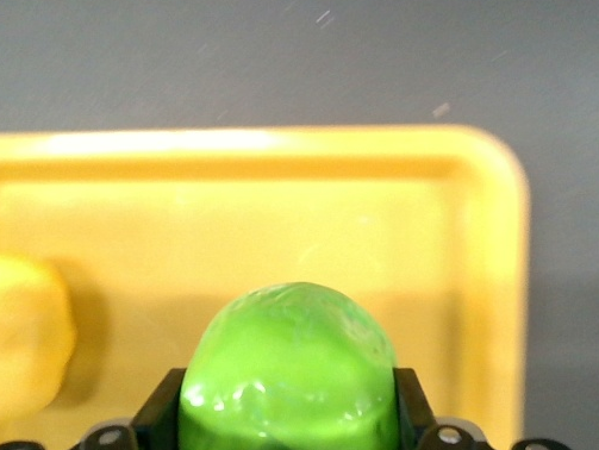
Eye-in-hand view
From this vantage point, how far off is the tray at (286, 212)? Round it. Tell me briefly.
Answer:
Maybe 10 inches.
Am I right that the potato at (0, 331) is closer to the camera than the apple at (288, 402), or not?
Answer:
Nope.
Depth reading at point (87, 11)? Round it. Tell me briefly.
Answer:
I'd say 11 inches.
How far are point (314, 4) and the apple at (288, 402) from each other? Round it. Tell me briefly.
Answer:
Roughly 8 inches in a straight line.
depth check: point (187, 206) beyond point (405, 401)?
Answer:
Yep.
